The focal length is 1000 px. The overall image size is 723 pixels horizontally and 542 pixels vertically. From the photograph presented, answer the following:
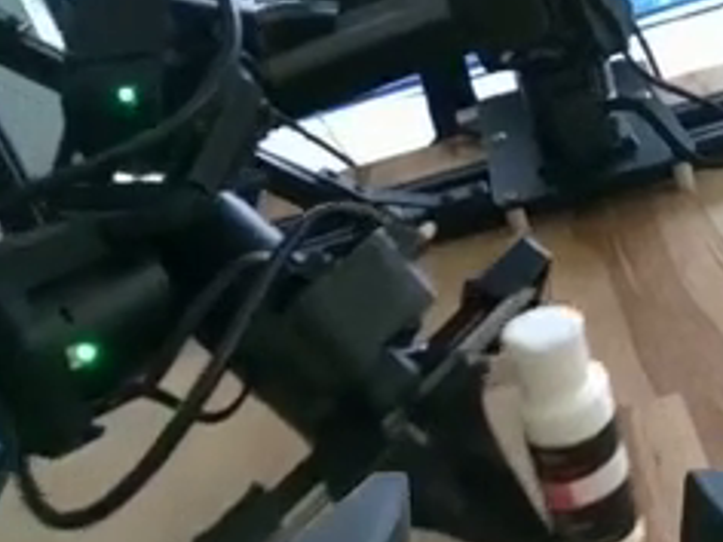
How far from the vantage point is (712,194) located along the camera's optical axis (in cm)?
58.2

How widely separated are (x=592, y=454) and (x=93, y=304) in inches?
7.05

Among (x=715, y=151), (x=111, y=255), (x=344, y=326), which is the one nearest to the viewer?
(x=344, y=326)

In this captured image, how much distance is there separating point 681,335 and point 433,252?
20.6cm

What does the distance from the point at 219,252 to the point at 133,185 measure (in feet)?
0.13

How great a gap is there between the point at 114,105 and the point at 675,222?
337mm

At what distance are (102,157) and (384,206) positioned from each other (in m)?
0.31

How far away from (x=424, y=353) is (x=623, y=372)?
12.7 cm

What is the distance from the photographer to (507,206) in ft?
2.03

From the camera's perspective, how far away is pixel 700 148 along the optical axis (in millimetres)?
613

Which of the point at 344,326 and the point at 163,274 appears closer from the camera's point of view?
the point at 344,326

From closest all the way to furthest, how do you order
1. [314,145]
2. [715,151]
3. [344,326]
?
[344,326], [715,151], [314,145]

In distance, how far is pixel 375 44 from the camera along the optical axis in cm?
92.6

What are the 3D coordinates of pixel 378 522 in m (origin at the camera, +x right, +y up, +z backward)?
(0.002, -0.023, -0.089)

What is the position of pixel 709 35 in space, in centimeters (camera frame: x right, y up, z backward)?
(117.4, 79.3, -327.7)

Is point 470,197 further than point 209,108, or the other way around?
point 470,197

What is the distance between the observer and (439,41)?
0.93m

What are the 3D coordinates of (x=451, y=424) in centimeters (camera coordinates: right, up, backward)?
(3.5, -5.8, -36.8)

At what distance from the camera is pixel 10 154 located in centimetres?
64.7

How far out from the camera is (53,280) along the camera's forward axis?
0.35m

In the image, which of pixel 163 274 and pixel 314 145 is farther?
pixel 314 145

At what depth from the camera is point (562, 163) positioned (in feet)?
2.07

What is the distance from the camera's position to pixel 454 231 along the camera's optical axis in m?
0.65
